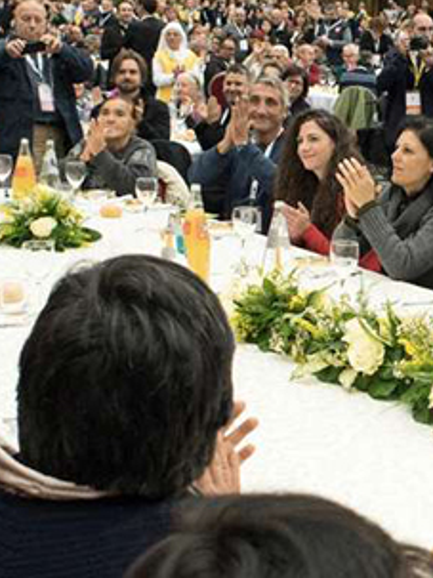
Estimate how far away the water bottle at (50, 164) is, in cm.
424.6
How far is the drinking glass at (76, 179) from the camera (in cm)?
414.1
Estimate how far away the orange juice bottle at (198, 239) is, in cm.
294.7
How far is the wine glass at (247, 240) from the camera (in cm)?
343.4
